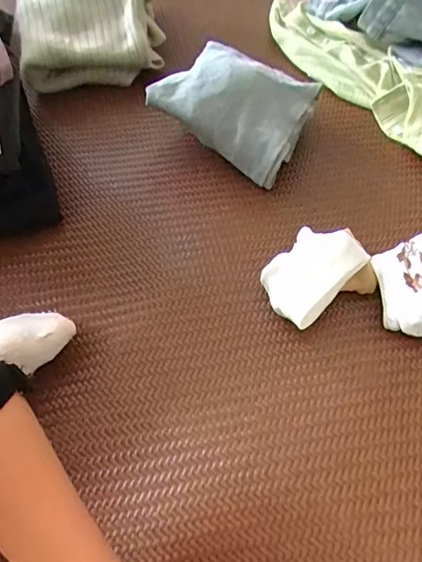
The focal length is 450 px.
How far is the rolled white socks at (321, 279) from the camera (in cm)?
42.0
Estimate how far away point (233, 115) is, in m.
0.491
